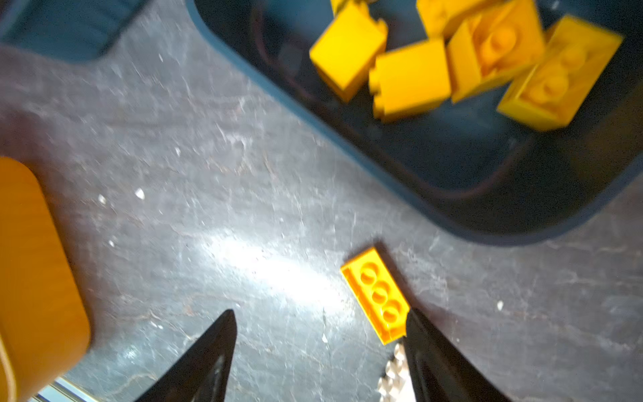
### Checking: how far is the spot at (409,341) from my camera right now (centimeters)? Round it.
9 centimeters, roughly.

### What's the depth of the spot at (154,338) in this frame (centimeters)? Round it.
23 centimeters from the camera.

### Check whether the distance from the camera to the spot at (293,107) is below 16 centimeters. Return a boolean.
true

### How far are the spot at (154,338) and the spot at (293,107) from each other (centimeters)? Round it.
My estimate is 27 centimeters.

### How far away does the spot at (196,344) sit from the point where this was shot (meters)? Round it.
The camera is 0.07 meters from the spot at (196,344).

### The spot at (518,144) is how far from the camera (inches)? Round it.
Roughly 6 inches from the viewpoint.

